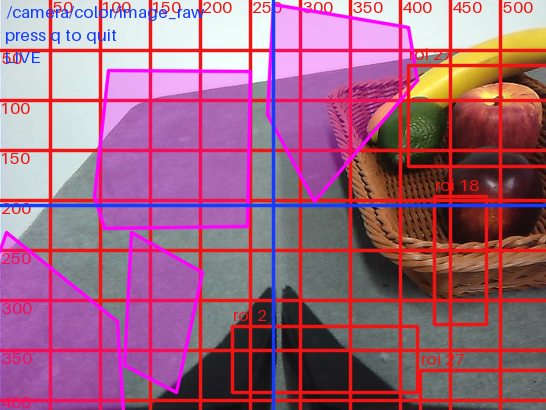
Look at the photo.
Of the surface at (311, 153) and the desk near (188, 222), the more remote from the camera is the surface at (311, 153).
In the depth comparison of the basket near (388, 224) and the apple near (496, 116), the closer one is the basket.
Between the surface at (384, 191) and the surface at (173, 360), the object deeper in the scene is the surface at (384, 191).
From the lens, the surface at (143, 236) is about 360mm away.
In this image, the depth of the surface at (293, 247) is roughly 317mm.
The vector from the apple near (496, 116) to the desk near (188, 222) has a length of 275mm.
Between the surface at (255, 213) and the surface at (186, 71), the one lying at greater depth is the surface at (186, 71).
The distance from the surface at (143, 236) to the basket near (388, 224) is 233mm.
